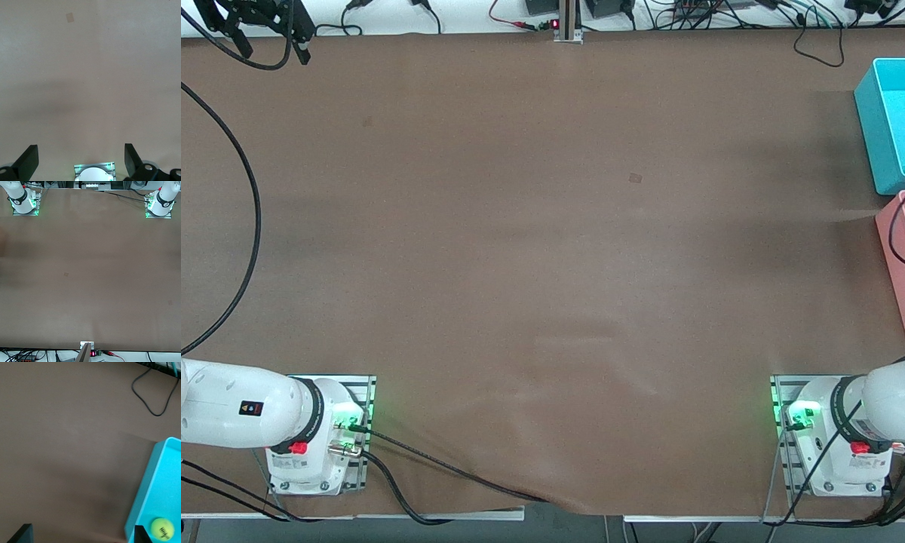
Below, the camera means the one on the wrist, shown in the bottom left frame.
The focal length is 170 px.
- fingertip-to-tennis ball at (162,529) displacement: right 21 cm, then down 17 cm, then forward 34 cm
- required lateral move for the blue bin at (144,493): right
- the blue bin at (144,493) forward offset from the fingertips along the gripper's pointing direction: 31 cm
